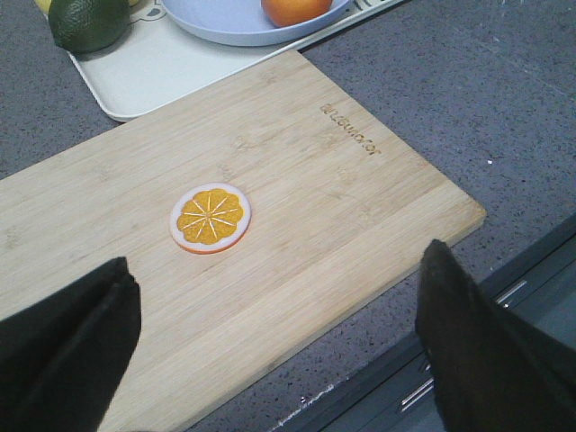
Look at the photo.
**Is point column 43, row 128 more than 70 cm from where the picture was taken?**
Nope

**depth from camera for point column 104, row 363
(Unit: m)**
Point column 104, row 363 sits about 0.090 m away.

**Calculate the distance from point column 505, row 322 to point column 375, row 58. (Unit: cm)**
Just about 38.0 cm.

